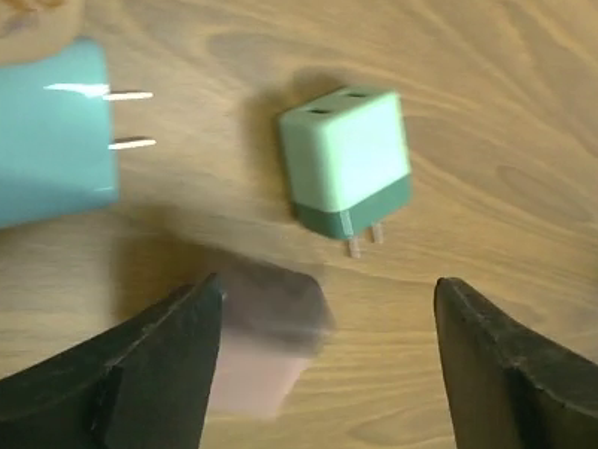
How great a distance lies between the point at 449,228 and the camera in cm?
29.3

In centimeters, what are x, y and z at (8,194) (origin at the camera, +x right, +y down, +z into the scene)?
(-6.2, -0.6, 13.0)

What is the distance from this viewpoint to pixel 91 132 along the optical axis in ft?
0.451

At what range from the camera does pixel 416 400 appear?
0.317 m

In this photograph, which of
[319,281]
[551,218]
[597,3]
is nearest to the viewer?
[319,281]

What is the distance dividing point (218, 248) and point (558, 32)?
0.764 feet

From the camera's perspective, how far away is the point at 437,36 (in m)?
0.248

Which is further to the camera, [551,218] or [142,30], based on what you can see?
[551,218]

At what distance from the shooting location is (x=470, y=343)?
121 mm

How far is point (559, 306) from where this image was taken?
414 millimetres

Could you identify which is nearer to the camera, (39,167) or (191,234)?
(39,167)

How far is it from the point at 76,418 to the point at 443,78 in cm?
21.5

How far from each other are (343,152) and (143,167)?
2.50 inches

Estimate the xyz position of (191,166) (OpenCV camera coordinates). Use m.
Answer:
(-0.034, -0.019, 0.190)

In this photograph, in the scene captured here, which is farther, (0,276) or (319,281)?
(319,281)

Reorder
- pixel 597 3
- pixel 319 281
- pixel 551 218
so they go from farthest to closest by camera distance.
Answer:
1. pixel 551 218
2. pixel 597 3
3. pixel 319 281

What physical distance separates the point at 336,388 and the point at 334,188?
11.3 centimetres

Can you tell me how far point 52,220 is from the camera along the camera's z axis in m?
0.167

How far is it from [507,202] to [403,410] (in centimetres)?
13.0

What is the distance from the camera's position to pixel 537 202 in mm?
348

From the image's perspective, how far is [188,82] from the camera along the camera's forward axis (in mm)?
181

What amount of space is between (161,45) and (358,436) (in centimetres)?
20.8

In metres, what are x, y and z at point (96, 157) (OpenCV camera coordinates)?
(-0.047, -0.016, 0.140)
